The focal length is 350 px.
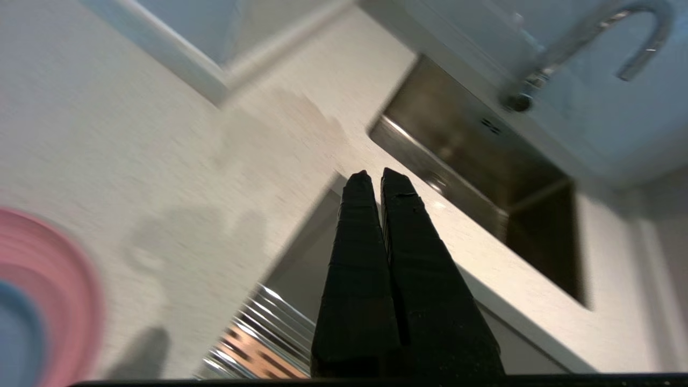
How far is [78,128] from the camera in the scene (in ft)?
1.208

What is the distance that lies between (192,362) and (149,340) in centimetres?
4.1

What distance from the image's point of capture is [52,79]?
1.269ft

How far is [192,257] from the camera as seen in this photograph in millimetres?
346

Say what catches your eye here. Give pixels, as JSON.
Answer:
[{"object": "curved faucet", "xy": [591, 37]}, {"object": "rack", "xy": [257, 349]}, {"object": "blue bowl", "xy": [16, 333]}, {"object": "pink plate", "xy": [64, 279]}, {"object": "steel sink", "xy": [484, 177]}]

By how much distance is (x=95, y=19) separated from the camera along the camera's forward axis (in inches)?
17.51

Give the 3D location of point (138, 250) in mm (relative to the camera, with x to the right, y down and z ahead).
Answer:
(-194, 50, 329)

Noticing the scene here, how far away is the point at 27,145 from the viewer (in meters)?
0.337

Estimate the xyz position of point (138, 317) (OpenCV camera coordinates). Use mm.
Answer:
(-178, 104, 301)

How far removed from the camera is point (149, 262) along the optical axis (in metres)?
0.327

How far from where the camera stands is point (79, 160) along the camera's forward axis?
0.350 m

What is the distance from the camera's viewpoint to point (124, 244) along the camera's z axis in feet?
1.072

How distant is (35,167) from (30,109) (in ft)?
0.244

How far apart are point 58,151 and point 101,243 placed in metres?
0.112

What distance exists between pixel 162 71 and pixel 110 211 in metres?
0.211
